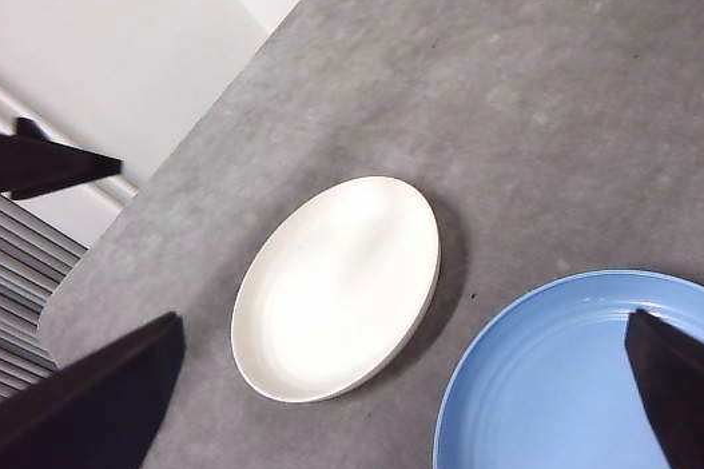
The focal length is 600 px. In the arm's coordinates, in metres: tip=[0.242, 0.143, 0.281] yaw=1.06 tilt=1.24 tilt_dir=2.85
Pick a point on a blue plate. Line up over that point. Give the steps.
Blue plate: pixel (544, 426)
Going straight down, the gripper lands: below the picture
Offset right in the picture ≈ -0.054 m
Offset up in the picture ≈ 0.090 m
Picture right, in the arm's axes = (cos(yaw), sin(yaw)) = (cos(1.06), sin(1.06)) = (0.489, 0.872)
Picture up, in the arm's axes = (-sin(yaw), cos(yaw)) = (-0.872, 0.489)
Move = offset right × picture right + offset up × picture up = -0.054 × (0.489, 0.872) + 0.090 × (-0.872, 0.489) = (-0.105, -0.003) m
New position = tip + move = (0.242, 0.143) + (-0.105, -0.003) = (0.137, 0.140) m
Length of the move = √((-0.105)² + (-0.003)²) = 0.105 m
Already lined up (within 0.02 m)? 0.105 ≥ 0.02, so no
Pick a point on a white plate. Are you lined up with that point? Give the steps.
White plate: pixel (335, 293)
Going straight down, the gripper lands: below the picture
Offset right in the picture ≈ -0.208 m
Offset up in the picture ≈ 0.233 m
Picture right, in the arm's axes = (cos(yaw), sin(yaw)) = (cos(1.06), sin(1.06)) = (0.489, 0.872)
Picture up, in the arm's axes = (-sin(yaw), cos(yaw)) = (-0.872, 0.489)
Move = offset right × picture right + offset up × picture up = -0.208 × (0.489, 0.872) + 0.233 × (-0.872, 0.489) = (-0.305, -0.067) m
New position = tip + move = (0.242, 0.143) + (-0.305, -0.067) = (-0.063, 0.076) m
Length of the move = √((-0.305)² + (-0.067)²) = 0.312 m
Lined up (within 0.02 m)? 0.312 ≥ 0.02, so no
